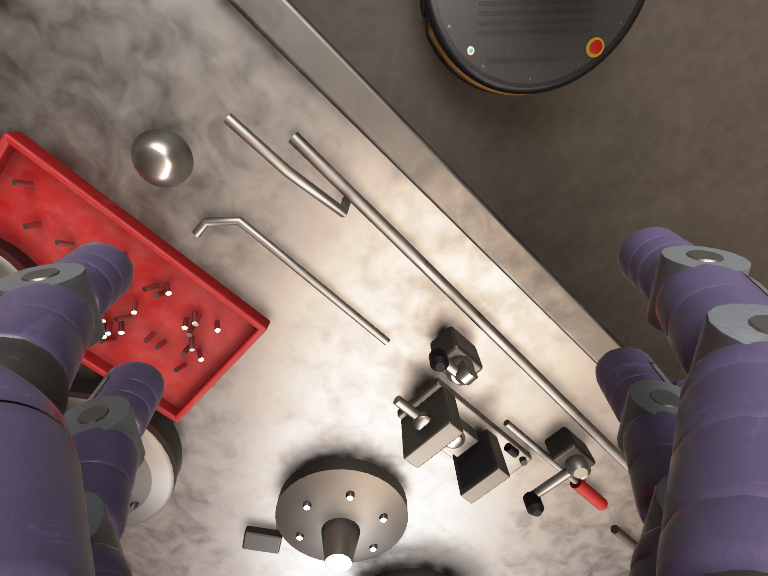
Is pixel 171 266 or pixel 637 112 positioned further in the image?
pixel 637 112

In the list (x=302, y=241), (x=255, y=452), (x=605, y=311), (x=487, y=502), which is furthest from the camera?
(x=605, y=311)

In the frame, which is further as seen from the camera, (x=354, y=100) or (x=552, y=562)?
(x=552, y=562)

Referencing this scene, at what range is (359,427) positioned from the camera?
0.959 meters

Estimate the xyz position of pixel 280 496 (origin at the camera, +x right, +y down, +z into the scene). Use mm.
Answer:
(-228, 458, 984)

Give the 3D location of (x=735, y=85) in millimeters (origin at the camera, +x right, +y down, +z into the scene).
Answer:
(1158, -667, 1474)

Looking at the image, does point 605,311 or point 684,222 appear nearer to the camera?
point 684,222

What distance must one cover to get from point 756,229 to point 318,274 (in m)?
1.754

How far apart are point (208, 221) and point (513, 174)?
115.7 centimetres

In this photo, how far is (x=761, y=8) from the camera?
4.548 feet

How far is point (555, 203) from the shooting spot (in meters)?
1.628

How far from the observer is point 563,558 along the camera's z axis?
1.138 m

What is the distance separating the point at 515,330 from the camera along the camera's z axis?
86.6 centimetres

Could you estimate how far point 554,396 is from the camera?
2.964 ft

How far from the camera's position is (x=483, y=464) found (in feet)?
2.849

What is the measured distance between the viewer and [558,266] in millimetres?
1728

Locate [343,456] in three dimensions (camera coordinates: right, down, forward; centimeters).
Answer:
(-9.0, 37.3, 99.1)

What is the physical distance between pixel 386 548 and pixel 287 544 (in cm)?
25.2

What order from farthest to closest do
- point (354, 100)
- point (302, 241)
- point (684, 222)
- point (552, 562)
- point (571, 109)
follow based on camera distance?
point (684, 222) > point (571, 109) > point (552, 562) > point (302, 241) > point (354, 100)

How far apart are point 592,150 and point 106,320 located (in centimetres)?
153.2

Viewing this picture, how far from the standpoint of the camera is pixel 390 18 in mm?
1386

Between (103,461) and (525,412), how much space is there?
93.7 centimetres

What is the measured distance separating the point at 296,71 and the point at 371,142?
154mm
